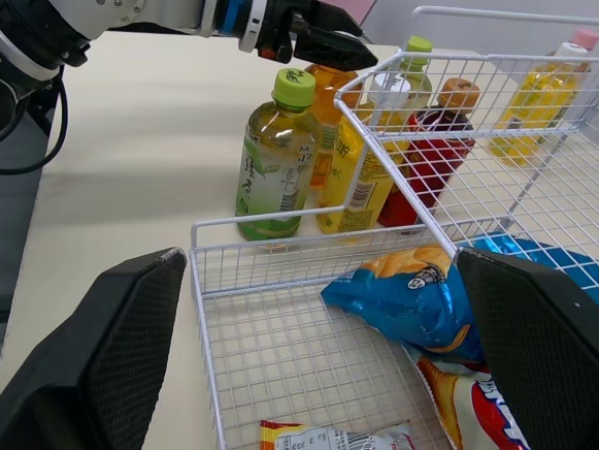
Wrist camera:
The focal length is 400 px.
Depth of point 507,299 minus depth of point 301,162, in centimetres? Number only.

-22.7

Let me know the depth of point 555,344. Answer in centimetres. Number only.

6.8

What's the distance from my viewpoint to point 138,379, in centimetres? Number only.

7.2

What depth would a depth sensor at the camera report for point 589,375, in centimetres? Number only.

6.1

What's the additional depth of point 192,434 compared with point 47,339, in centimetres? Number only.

18.4

